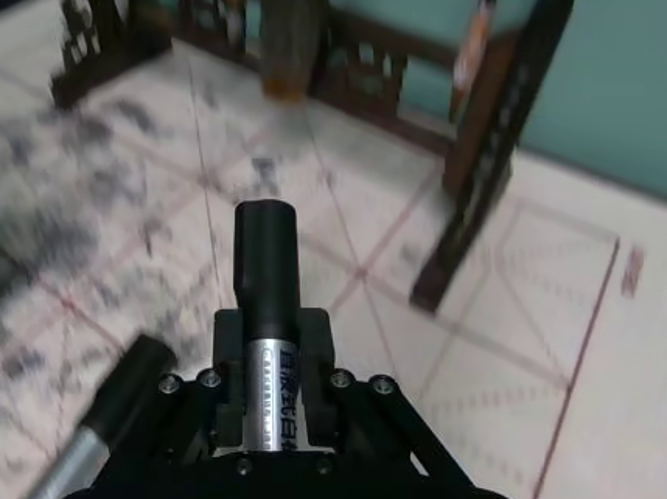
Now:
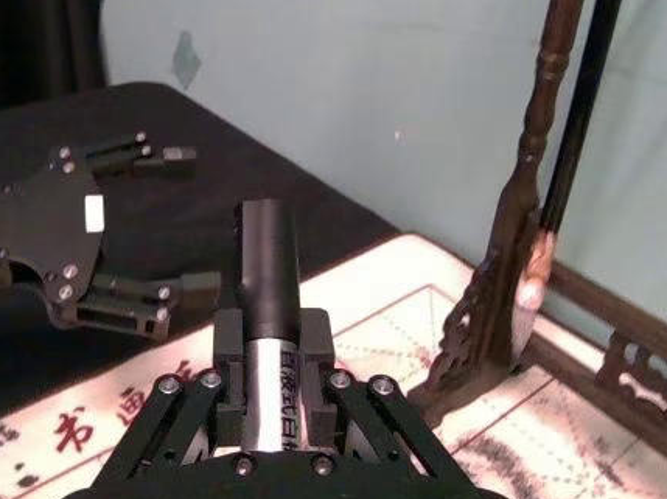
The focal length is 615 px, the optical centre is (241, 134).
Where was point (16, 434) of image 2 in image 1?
out of view
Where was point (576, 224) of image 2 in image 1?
out of view
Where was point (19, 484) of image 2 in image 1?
out of view
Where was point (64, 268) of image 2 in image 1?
out of view
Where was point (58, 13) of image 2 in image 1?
out of view
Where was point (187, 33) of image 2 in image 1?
out of view
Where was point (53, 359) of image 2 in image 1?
out of view
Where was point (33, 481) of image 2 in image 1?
out of view
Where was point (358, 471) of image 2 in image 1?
on the gripper
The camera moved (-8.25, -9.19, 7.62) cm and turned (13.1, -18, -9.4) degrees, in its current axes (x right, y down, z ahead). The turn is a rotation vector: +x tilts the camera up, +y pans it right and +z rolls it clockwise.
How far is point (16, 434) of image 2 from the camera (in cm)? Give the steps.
In image 1: out of view, so can't triangulate
Estimated depth ≈ 32.4 cm
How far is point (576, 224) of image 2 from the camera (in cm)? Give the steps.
In image 1: out of view, so can't triangulate
Estimated depth ≈ 38.0 cm
